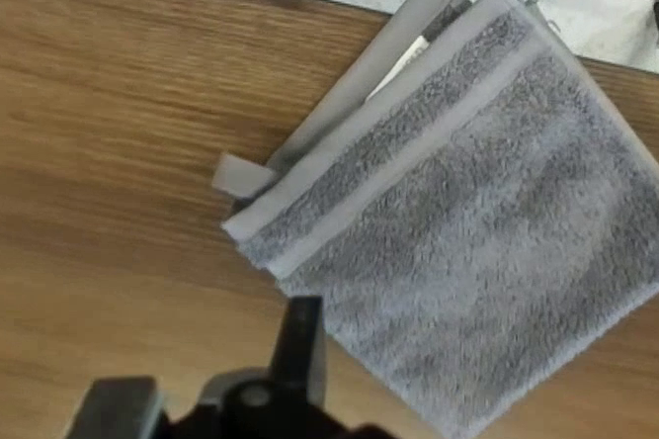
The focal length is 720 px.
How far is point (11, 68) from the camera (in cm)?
31.7
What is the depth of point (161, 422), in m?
0.11
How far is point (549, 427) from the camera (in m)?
0.39
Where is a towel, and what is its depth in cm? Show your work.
Pixel: (482, 220)
Endpoints: (344, 346), (615, 110)
Size in the image = sqrt((615 - 344)^2 + (346 - 110)^2) = 359 px
Real size ≈ 16.9 cm
Depth = focal length * real size / size in the image = 720 * 16.9 / 359 = 33.9 cm
